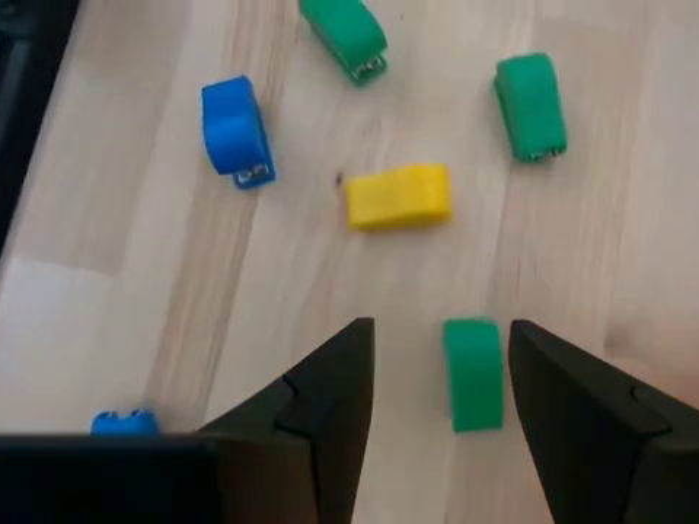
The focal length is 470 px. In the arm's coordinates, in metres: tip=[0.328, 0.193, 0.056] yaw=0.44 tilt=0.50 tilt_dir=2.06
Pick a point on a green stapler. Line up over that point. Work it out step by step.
Green stapler: at (474, 373)
Where the gripper would land: (435, 337)
Offset right in the image ≈ 0.012 m
Offset up in the image ≈ -0.011 m
Image right, in the arm's axes = (cos(yaw), sin(yaw)) = (cos(0.44), sin(0.44)) = (0.905, 0.426)
Image up, in the arm's axes = (-sin(yaw), cos(yaw)) = (-0.426, 0.905)
Move = offset right × image right + offset up × image up = 0.012 × (0.905, 0.426) + (-0.011) × (-0.426, 0.905) = (0.016, -0.005) m
Target = tip + move = (0.328, 0.193) + (0.016, -0.005) = (0.344, 0.188) m
Length of the move = √(0.016² + (-0.005)²) = 0.017 m
Lined up to begin with (within 0.02 m)? 0.017 < 0.02, so yes
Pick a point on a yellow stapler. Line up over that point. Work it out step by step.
Yellow stapler: at (398, 197)
Where the gripper would land: (435, 337)
Offset right in the image ≈ -0.013 m
Offset up in the image ≈ 0.048 m
Image right, in the arm's axes = (cos(yaw), sin(yaw)) = (cos(0.44), sin(0.44)) = (0.905, 0.426)
Image up, in the arm's axes = (-sin(yaw), cos(yaw)) = (-0.426, 0.905)
Move = offset right × image right + offset up × image up = -0.013 × (0.905, 0.426) + 0.048 × (-0.426, 0.905) = (-0.032, 0.038) m
Target = tip + move = (0.328, 0.193) + (-0.032, 0.038) = (0.296, 0.231) m
Length of the move = √((-0.032)² + 0.038²) = 0.050 m
Lined up to begin with (within 0.02 m)? 0.050 ≥ 0.02, so no
